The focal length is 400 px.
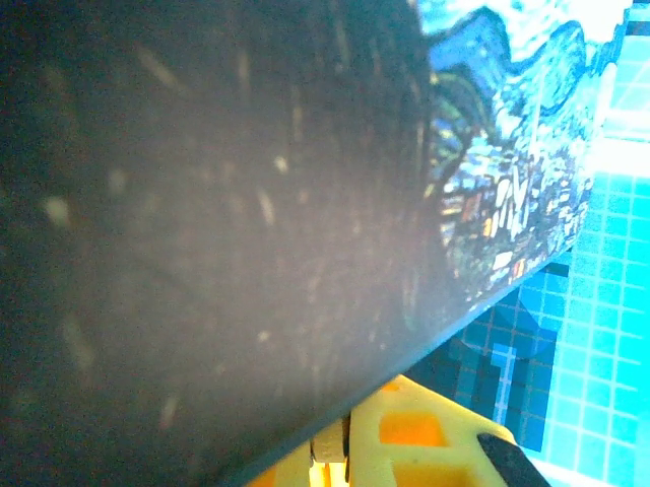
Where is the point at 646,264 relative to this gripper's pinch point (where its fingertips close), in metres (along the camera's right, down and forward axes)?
(0.494, -0.001, 0.509)

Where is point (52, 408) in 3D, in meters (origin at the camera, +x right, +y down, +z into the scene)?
(-0.023, 0.014, 0.033)

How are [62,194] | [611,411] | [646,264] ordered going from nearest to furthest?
1. [62,194]
2. [611,411]
3. [646,264]

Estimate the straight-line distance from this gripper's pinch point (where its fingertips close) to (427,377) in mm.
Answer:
578

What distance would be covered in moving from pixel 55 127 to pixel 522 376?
679 mm

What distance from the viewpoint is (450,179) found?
61 mm

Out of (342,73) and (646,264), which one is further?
(646,264)

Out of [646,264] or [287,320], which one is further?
[646,264]

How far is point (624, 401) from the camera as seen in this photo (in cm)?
55.3

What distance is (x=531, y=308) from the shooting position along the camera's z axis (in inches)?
24.36

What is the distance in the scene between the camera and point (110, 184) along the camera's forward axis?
3.2 cm

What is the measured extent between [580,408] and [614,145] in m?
0.42

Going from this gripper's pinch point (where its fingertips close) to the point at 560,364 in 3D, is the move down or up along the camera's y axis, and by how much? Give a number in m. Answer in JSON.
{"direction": "down", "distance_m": 0.148}

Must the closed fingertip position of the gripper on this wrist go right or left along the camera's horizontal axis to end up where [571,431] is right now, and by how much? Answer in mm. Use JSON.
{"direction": "right", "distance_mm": 348}

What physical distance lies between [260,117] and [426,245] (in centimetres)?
3.4

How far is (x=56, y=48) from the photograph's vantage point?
0.092ft

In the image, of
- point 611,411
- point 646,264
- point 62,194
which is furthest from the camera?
point 646,264

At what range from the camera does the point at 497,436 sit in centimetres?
6.0

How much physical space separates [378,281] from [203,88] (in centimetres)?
3.4

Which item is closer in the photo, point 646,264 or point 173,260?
point 173,260

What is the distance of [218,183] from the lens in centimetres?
3.8

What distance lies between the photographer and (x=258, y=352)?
0.04 m

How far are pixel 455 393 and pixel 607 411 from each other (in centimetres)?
20.6

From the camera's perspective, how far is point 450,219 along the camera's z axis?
0.06m

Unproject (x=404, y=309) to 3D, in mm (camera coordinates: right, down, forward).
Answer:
(12, 10, 61)

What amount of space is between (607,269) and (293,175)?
0.73 m

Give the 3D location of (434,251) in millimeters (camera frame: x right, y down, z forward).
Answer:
(17, 1, 63)
